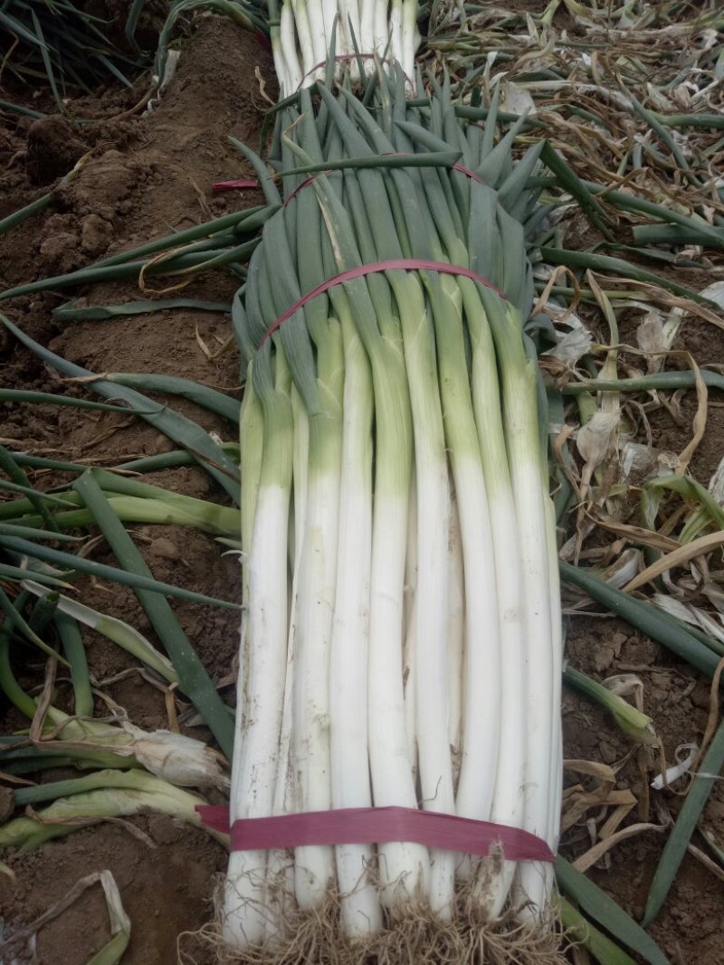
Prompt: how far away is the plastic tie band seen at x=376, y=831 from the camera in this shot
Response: 80 centimeters

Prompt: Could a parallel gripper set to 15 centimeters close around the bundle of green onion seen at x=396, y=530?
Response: No

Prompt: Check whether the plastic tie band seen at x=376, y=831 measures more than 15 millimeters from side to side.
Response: Yes

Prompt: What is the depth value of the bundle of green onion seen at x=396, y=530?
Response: 92 centimeters

